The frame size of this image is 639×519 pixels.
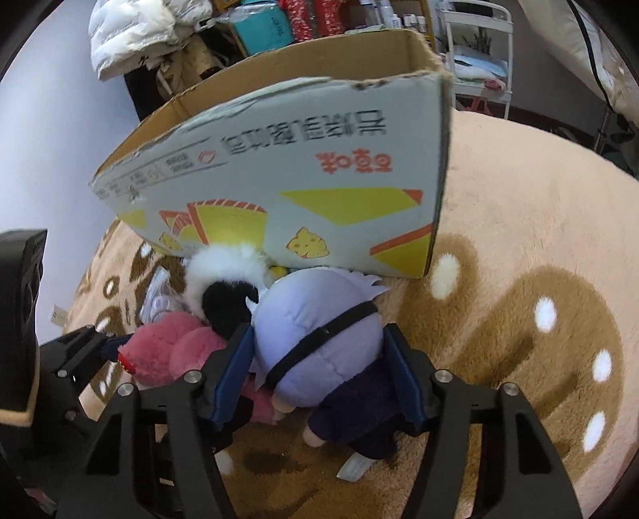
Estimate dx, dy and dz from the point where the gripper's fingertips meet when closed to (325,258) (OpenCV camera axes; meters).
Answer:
(0.003, -0.040, 0.008)

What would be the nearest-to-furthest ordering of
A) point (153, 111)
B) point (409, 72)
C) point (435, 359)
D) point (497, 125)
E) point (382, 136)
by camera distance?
point (382, 136) < point (435, 359) < point (409, 72) < point (497, 125) < point (153, 111)

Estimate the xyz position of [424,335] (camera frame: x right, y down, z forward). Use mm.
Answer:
(58, 39, 123)

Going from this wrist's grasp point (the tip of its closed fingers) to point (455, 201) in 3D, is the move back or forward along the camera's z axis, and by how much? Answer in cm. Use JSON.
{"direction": "forward", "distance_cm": 2.9}

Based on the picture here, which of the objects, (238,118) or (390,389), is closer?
(238,118)

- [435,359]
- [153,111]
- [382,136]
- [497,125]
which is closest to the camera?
[382,136]

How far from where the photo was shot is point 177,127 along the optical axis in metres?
0.071

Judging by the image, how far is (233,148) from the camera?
79 mm

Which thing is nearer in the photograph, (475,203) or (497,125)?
(475,203)

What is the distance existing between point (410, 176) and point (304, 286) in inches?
2.48

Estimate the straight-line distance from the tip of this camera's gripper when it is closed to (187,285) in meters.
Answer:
0.088

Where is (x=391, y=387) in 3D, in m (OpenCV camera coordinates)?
(0.030, 0.050, 0.089)

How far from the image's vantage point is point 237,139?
0.246 feet

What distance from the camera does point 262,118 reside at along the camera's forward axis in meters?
0.066

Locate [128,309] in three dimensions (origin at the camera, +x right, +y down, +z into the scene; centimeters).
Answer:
(-20.3, 4.7, 20.4)

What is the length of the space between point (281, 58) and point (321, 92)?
0.521 ft

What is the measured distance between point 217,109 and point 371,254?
0.313 feet

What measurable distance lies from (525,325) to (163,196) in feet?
0.727

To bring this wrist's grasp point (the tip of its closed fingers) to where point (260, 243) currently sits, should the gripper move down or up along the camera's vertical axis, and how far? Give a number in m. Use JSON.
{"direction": "up", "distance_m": 0.049}

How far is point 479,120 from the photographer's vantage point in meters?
0.206

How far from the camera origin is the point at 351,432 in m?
0.082

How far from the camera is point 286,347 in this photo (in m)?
0.098

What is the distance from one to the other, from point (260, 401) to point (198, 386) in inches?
2.11

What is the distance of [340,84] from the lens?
5.2 cm

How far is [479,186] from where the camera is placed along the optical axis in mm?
158

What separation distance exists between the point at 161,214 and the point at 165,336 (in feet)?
0.259

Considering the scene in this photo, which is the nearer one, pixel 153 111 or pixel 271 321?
pixel 271 321
